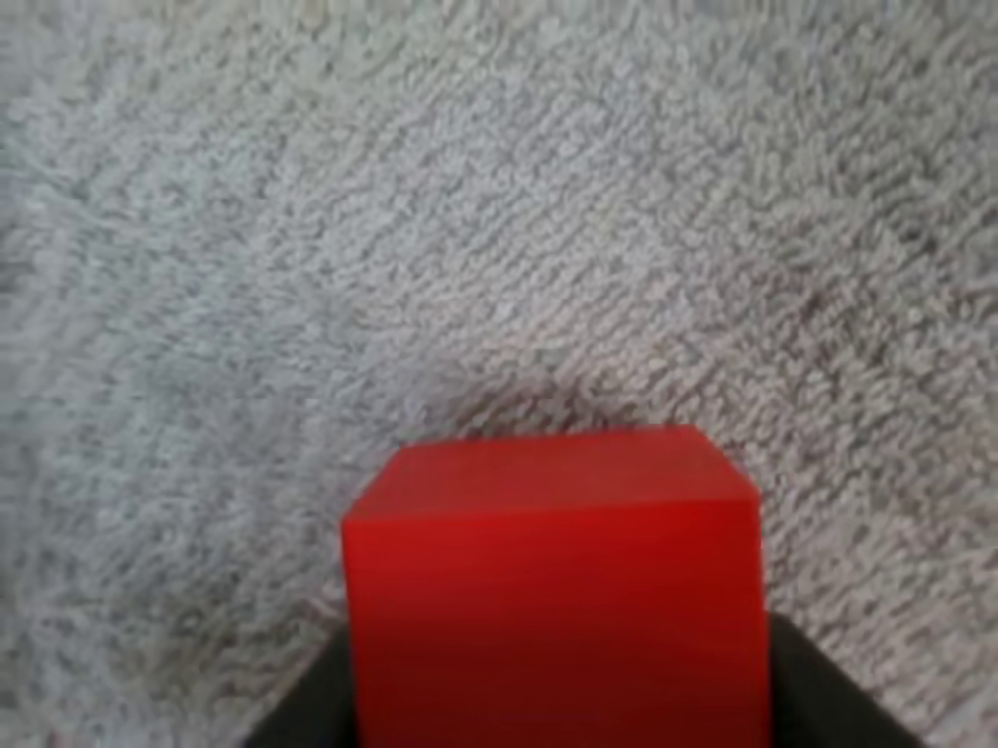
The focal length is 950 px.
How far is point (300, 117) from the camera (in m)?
0.13
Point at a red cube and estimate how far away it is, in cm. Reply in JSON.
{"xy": [555, 591], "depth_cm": 8.9}
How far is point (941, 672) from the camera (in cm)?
13.3
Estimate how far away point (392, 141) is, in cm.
13.0
